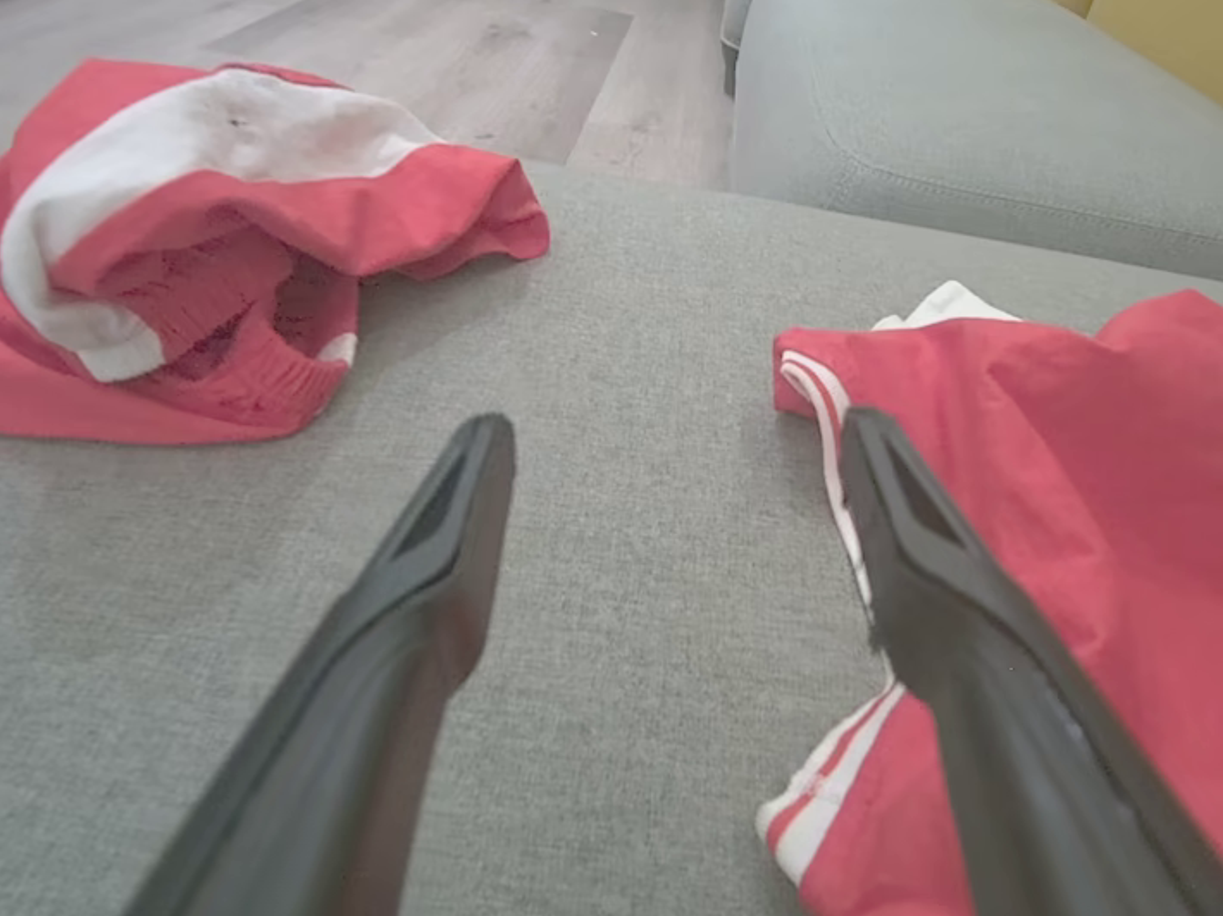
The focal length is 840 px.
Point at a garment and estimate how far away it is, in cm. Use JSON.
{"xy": [116, 298], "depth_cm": 20.6}
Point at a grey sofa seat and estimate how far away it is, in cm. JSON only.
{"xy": [943, 109], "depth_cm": 73.9}
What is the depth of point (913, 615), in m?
0.08
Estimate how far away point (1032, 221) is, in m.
0.66
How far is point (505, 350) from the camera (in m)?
0.30
